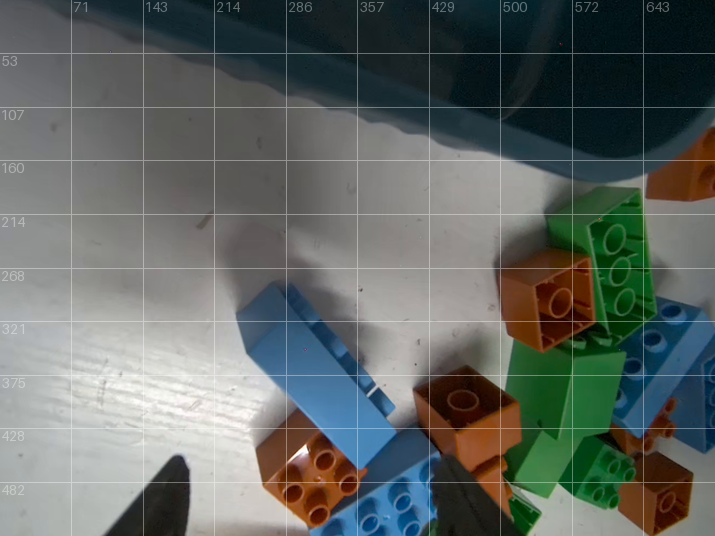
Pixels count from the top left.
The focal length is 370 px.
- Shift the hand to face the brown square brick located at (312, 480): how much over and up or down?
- 0.3cm right, 5.0cm down
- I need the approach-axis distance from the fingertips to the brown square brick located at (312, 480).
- around 3.4cm
